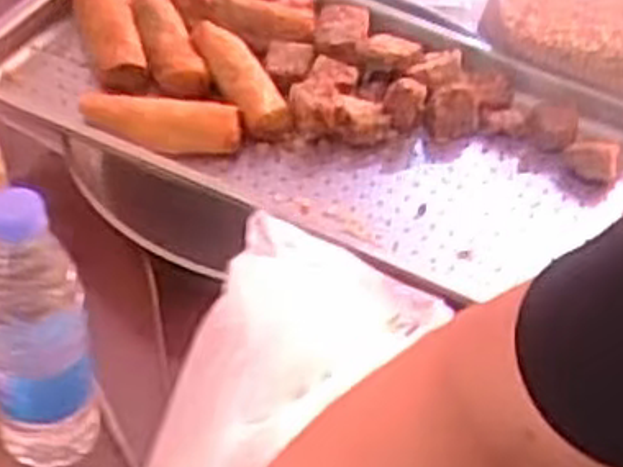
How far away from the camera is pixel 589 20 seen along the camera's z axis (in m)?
0.89

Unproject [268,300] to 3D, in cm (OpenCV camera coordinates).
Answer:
(-2.3, 3.5, 58.3)

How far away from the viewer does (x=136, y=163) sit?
85.4cm

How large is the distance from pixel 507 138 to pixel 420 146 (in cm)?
7.2

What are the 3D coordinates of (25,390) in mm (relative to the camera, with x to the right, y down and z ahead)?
(-178, 98, 697)

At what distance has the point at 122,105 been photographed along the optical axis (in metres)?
0.88

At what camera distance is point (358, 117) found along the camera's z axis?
2.953ft

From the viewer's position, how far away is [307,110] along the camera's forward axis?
0.90 metres

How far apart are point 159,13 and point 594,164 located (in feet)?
1.25

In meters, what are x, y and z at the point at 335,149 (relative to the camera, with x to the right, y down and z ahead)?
(0.019, -0.066, 0.895)

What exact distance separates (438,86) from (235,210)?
0.21 metres

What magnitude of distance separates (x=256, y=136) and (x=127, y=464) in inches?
11.09

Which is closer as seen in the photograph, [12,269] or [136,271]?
[12,269]

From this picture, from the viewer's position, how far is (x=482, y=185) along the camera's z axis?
2.847 feet

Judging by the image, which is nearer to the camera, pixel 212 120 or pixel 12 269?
pixel 12 269

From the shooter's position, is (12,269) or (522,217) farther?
(522,217)

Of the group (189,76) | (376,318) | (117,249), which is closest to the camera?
(376,318)

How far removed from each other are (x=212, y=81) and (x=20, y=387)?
0.33 meters

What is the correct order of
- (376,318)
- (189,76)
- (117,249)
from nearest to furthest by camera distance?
1. (376,318)
2. (117,249)
3. (189,76)

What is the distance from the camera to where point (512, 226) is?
84.4 centimetres

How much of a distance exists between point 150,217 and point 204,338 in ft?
0.83

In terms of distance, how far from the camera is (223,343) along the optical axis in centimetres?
58.6

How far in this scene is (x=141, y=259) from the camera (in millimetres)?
840
